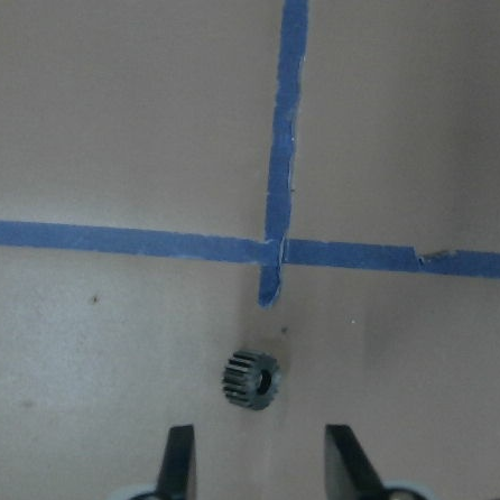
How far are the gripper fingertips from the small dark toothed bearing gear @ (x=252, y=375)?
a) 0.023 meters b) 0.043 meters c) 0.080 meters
b
